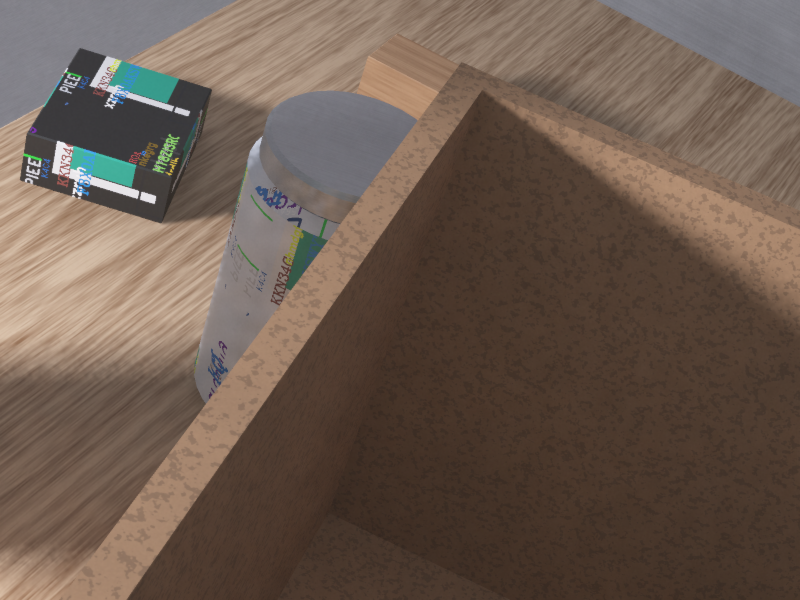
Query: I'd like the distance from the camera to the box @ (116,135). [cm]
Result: 77.5
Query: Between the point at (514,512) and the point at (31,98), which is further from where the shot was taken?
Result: point at (31,98)
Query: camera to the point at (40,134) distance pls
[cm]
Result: 75.9
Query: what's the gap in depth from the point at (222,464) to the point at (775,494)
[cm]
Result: 20.9
